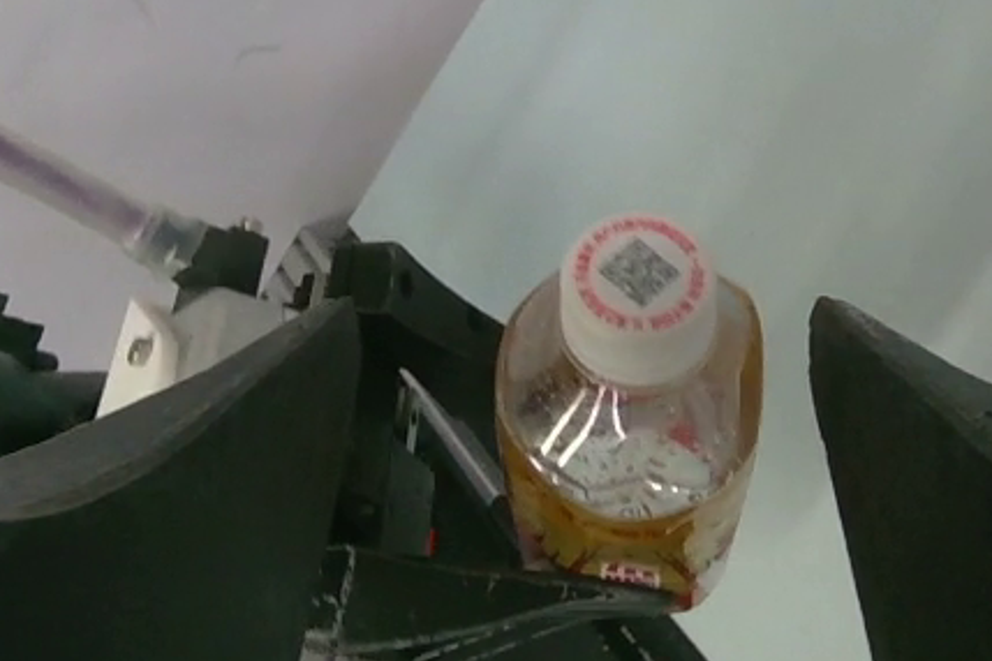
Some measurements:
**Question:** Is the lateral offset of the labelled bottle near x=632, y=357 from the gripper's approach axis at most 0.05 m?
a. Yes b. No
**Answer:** a. Yes

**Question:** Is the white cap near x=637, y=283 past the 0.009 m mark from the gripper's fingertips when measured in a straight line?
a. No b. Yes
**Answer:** b. Yes

